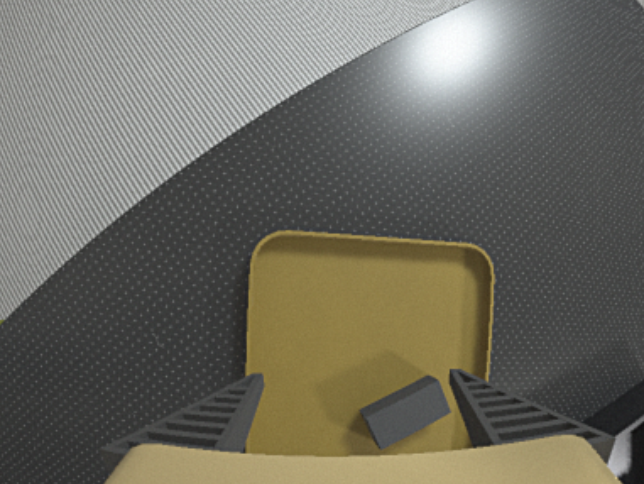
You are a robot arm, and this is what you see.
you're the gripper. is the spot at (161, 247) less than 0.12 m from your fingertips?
no
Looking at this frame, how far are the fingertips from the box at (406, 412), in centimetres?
22.7
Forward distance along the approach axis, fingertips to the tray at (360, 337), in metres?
0.213
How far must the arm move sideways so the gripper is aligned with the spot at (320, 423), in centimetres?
left 3.2
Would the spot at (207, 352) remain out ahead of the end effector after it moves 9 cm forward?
yes
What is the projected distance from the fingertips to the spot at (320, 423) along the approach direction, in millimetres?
184
